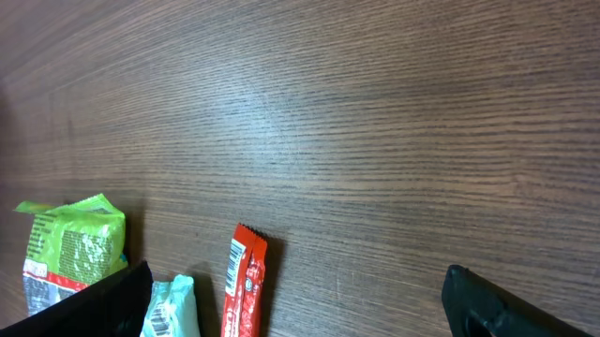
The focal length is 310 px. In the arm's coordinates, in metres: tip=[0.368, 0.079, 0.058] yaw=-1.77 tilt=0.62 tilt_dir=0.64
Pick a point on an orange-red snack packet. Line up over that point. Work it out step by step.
Orange-red snack packet: at (245, 280)
Spot straight below the gripper: (360, 233)
Gap right in the picture: about -0.066 m
Gap up in the picture: about -0.035 m
Picture right, in the arm's axes = (cos(yaw), sin(yaw)) = (cos(-1.77), sin(-1.77)) = (-0.198, -0.980)
Picture up, in the arm's axes = (-sin(yaw), cos(yaw)) = (0.980, -0.198)
Move = gap right * picture right + gap up * picture up = -0.066 * (-0.198, -0.980) + (-0.035) * (0.980, -0.198) = (-0.021, 0.072) m
New position = tip + move = (0.368, 0.079) + (-0.021, 0.072) = (0.347, 0.151) m
Distance to move = sqrt((-0.021)^2 + 0.072^2) = 0.075 m
Already lined up (within 0.02 m)? 0.075 >= 0.02, so no
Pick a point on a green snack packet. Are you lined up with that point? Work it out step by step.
Green snack packet: at (76, 256)
Spot straight below the gripper: (360, 233)
Gap right in the picture: about -0.229 m
Gap up in the picture: about -0.043 m
Picture right, in the arm's axes = (cos(yaw), sin(yaw)) = (cos(-1.77), sin(-1.77)) = (-0.198, -0.980)
Picture up, in the arm's axes = (-sin(yaw), cos(yaw)) = (0.980, -0.198)
Move = gap right * picture right + gap up * picture up = -0.229 * (-0.198, -0.980) + (-0.043) * (0.980, -0.198) = (0.003, 0.233) m
New position = tip + move = (0.368, 0.079) + (0.003, 0.233) = (0.371, 0.312) m
Distance to move = sqrt(0.003^2 + 0.233^2) = 0.233 m
Lined up (within 0.02 m)? 0.233 >= 0.02, so no
